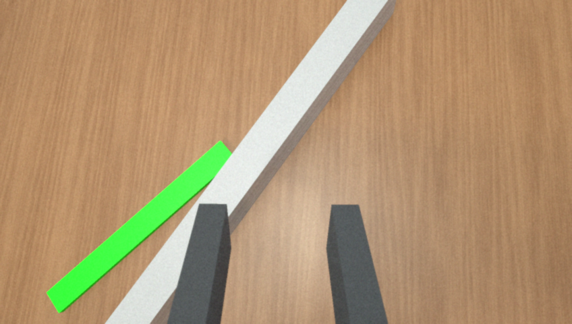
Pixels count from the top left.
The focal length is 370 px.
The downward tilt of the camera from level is 76 degrees.
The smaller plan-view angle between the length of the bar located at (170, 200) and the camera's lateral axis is 41 degrees.
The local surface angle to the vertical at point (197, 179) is 90 degrees.
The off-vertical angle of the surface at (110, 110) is 90 degrees.
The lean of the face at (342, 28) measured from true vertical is 90 degrees.
